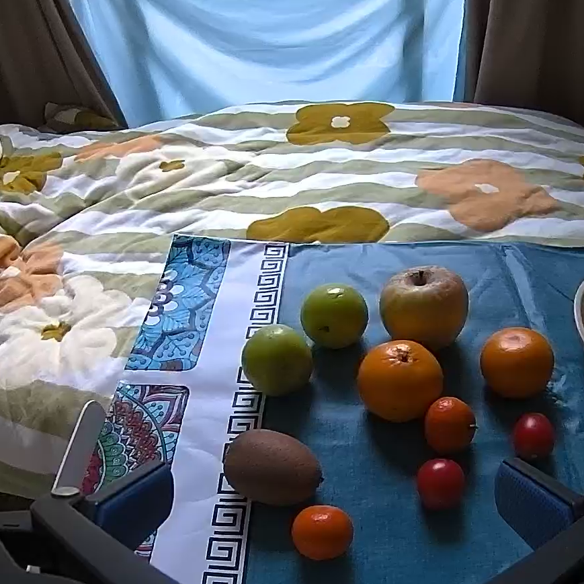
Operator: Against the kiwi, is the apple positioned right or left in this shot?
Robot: Right
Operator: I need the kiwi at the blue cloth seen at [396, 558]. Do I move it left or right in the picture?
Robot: Right
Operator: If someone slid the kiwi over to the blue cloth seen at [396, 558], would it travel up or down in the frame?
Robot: Down
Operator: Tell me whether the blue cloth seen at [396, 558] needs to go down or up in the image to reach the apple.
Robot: Up
